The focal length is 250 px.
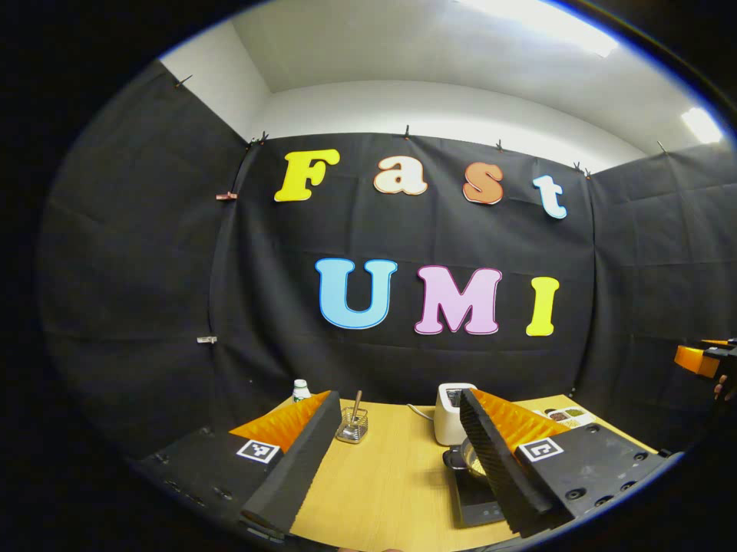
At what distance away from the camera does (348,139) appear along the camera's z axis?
1.092m

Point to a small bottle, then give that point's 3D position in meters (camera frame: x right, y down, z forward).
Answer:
[301, 389], at (-0.211, 0.376, 0.646)

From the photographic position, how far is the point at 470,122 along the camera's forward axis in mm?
1059

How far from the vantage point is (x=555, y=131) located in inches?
37.29

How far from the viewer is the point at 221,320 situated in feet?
3.530

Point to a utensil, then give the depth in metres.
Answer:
(353, 425), 0.581 metres

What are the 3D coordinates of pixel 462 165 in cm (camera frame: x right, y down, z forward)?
(42.3, -60.3, 100.6)

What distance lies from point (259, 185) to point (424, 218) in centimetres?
86.2

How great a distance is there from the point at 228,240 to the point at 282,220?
12.78 inches

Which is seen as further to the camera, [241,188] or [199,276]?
[241,188]

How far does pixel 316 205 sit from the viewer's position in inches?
42.31

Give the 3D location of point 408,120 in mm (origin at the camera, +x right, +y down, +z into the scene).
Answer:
(175, -965, 1091)

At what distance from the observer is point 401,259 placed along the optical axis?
1.009 meters

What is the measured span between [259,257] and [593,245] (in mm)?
1679

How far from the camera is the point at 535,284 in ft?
3.027

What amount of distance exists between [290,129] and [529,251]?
1.496 meters

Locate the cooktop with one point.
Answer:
[476, 502]

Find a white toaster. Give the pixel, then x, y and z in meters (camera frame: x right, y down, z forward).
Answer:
[451,415], at (0.201, 0.416, 0.528)

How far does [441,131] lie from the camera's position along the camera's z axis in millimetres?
1066

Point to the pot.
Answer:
(467, 458)
